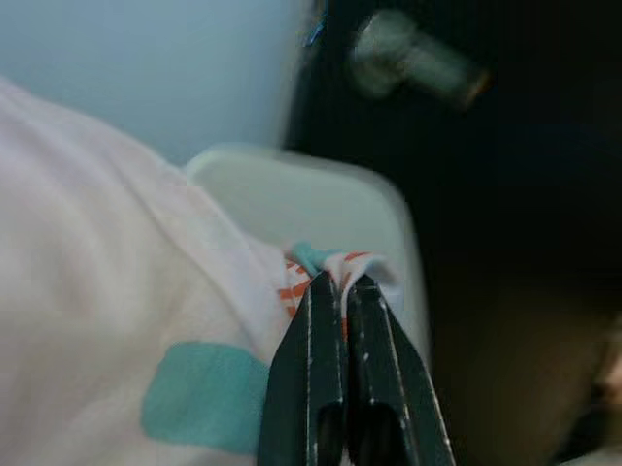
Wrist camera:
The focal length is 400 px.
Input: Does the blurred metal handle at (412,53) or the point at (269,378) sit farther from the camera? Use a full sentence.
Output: Depth comparison of the blurred metal handle at (412,53) and the point at (269,378): the farther is the blurred metal handle at (412,53).
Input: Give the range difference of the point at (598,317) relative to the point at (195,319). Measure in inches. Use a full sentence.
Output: In this image, the point at (598,317) is behind the point at (195,319) by roughly 32 in.
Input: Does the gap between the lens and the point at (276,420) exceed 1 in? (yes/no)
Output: yes
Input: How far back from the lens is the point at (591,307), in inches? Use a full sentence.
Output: Looking through the camera, the point at (591,307) is about 35 in away.
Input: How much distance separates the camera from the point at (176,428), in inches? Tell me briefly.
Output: The point at (176,428) sits 3 in from the camera.
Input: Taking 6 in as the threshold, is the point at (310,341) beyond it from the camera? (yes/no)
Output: no
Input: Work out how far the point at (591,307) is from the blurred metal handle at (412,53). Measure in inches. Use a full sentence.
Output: The actual distance between the point at (591,307) and the blurred metal handle at (412,53) is close to 32 in.
